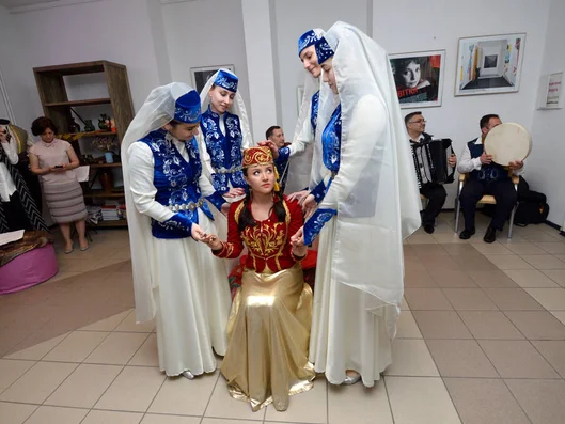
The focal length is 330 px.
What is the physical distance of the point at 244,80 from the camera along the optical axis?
15.1 ft

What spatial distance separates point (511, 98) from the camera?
13.7 feet

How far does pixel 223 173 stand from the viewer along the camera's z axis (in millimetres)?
2463

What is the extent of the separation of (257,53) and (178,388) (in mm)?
3466

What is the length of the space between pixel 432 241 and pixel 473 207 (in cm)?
63

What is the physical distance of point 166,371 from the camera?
6.23ft

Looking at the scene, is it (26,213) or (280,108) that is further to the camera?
(280,108)

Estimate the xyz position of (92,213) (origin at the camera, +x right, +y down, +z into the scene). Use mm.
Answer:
(-2610, 13, 4624)

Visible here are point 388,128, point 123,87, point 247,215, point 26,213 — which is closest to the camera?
point 388,128

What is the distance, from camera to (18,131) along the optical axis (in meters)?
3.91

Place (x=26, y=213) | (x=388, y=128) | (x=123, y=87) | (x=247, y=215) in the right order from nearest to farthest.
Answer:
(x=388, y=128), (x=247, y=215), (x=26, y=213), (x=123, y=87)

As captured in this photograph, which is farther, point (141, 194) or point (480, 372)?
point (480, 372)

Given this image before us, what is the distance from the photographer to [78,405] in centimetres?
181

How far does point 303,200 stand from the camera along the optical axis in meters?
1.77

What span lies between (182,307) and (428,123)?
394 centimetres

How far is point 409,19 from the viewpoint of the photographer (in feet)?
13.2

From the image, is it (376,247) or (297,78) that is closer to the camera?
(376,247)

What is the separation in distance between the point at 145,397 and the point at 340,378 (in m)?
1.05

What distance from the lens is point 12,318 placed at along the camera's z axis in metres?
2.68

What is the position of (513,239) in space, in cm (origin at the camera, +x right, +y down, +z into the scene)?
(252, 30, 364)

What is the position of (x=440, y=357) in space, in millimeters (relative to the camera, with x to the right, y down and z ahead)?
(934, 857, 1970)

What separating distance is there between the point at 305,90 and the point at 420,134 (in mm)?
2208

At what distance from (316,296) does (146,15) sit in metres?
4.27
